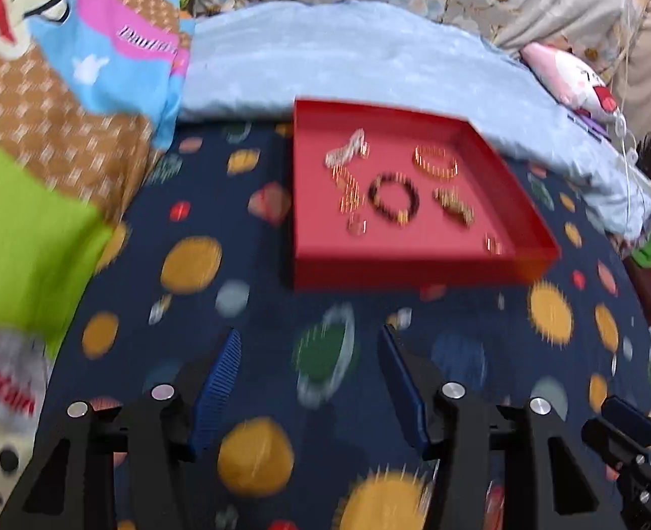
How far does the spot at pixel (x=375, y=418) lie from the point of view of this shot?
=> 18.2 centimeters
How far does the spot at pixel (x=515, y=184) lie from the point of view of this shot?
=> 28.3 centimeters
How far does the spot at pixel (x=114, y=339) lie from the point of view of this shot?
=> 18.6 centimeters
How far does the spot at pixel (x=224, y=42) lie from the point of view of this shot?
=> 49.1 centimeters
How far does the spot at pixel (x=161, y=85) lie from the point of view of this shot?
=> 30.0 centimeters
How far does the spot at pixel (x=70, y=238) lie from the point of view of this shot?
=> 19.1 centimeters
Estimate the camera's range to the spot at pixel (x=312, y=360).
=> 20.2 centimeters
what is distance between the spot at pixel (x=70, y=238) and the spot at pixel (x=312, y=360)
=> 21.8 centimeters
